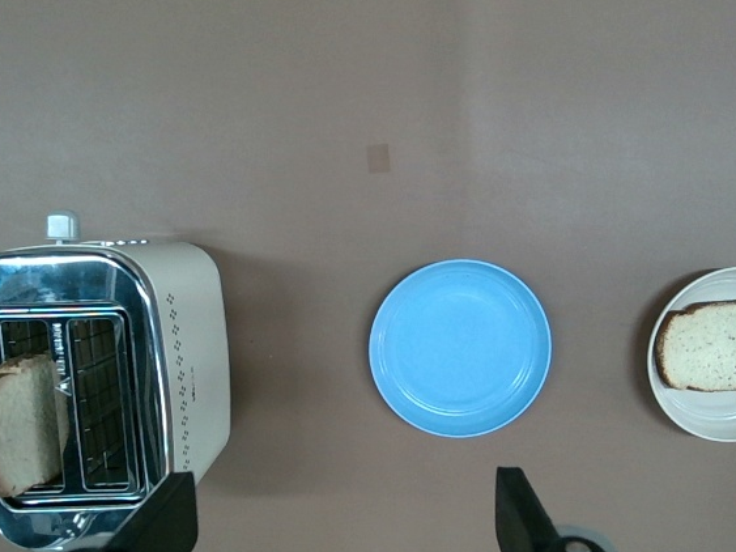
I'm aiming for the toaster at (157,364): left or right from here?
Answer:
left
